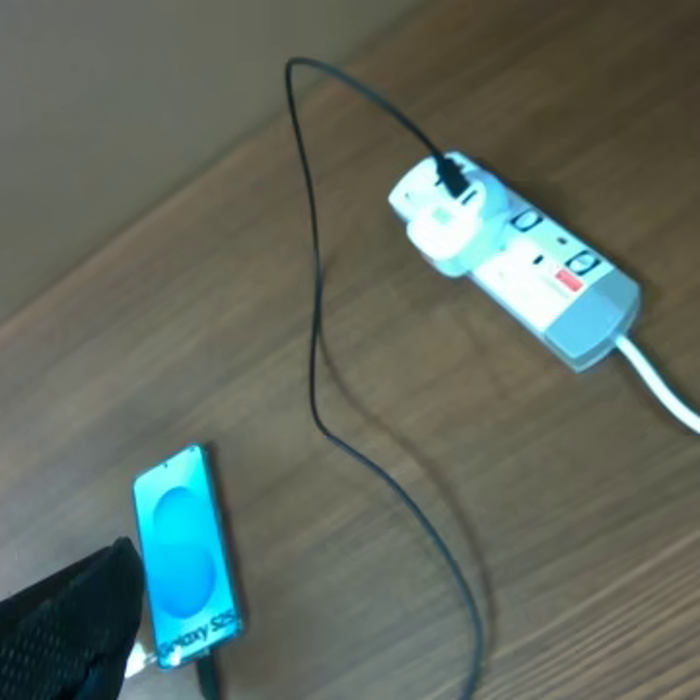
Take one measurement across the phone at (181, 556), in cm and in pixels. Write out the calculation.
Real span ≈ 14.3 cm
Edges: (161, 464), (203, 654)
Span in pixels = sqrt((203 - 161)^2 + (654 - 464)^2) = 195 px
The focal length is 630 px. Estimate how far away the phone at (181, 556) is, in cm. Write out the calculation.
Distance = focal length * real span / span in pixels = 630 * 14.3 / 195 = 46.2 cm
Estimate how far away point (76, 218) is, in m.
0.596
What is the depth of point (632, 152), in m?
0.456
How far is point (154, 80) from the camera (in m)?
0.537
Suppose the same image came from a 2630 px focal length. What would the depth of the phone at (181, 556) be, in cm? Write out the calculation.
Distance = focal length * real span / span in pixels = 2630 * 14.3 / 195 = 192.9 cm
